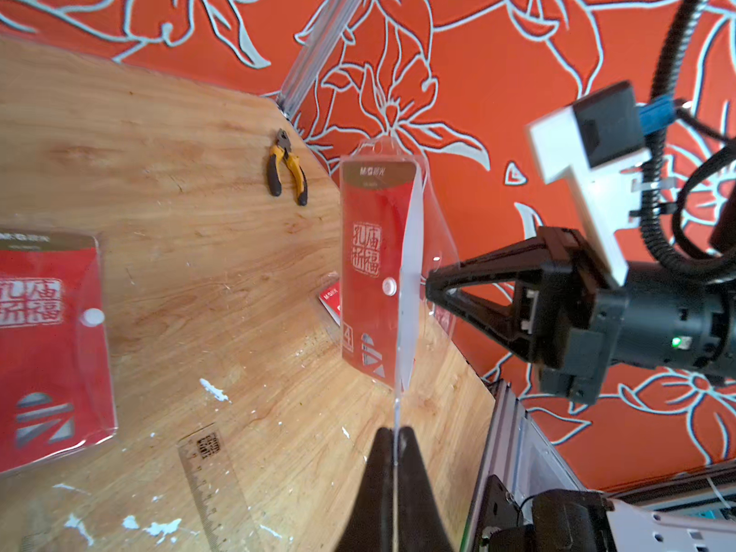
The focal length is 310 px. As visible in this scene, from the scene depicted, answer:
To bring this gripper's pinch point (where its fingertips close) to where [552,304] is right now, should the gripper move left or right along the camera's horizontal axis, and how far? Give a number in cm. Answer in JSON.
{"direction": "right", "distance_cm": 10.4}

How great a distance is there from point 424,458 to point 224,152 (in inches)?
18.91

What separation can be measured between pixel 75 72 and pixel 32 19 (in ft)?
0.189

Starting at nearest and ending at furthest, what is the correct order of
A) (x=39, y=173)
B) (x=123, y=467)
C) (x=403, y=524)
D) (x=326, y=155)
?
(x=403, y=524), (x=123, y=467), (x=39, y=173), (x=326, y=155)

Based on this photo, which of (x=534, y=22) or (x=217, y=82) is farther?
(x=217, y=82)

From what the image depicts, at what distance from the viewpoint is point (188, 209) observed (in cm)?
37.3

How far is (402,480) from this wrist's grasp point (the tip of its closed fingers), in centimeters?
2.3

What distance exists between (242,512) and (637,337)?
0.978ft

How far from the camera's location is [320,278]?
0.448 m

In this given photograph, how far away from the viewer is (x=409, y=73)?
56.3cm

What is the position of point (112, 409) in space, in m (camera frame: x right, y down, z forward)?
(-0.175, 0.086, 0.233)

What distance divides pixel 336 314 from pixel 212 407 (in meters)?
0.176

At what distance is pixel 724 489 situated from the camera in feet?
1.470

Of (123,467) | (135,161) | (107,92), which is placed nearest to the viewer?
(123,467)

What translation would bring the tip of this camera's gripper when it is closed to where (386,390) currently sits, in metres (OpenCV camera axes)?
(0.018, 0.093, 0.315)

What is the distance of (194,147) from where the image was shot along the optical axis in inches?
17.01

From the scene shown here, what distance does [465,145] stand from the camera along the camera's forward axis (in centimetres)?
54.4

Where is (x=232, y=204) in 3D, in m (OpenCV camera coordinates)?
(-0.175, -0.088, 0.420)

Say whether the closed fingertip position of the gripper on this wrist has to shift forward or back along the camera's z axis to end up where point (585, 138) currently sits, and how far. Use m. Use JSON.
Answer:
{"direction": "forward", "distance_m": 0.044}

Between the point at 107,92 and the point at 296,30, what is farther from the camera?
the point at 296,30

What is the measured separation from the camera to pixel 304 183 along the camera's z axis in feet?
1.707

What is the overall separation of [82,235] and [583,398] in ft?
1.321

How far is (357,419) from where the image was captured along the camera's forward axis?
1.180ft

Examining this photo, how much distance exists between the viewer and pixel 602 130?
0.137 metres

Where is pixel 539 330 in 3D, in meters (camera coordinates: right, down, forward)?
(0.110, 0.033, 0.190)

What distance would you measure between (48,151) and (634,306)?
1.595 feet
